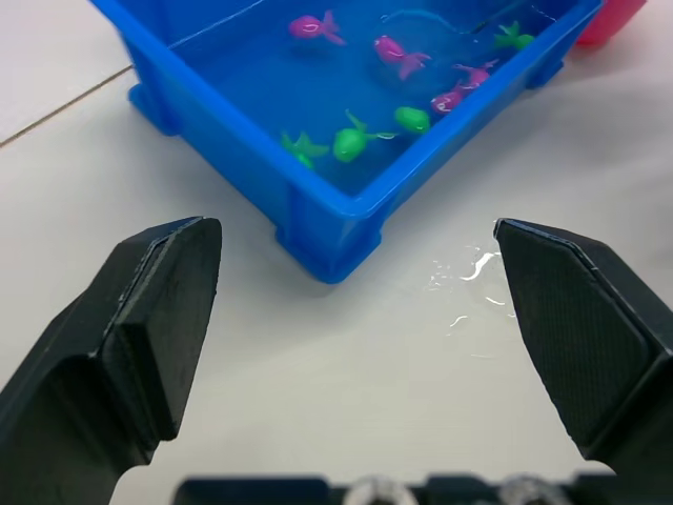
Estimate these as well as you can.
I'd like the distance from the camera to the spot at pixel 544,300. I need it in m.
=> 0.080
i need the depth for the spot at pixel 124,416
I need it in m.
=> 0.060
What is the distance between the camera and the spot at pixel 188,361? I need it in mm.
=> 75
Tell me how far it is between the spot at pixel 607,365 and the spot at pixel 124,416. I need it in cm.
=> 7.3
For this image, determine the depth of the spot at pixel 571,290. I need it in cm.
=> 7.1
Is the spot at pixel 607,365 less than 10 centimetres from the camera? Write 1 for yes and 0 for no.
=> 1
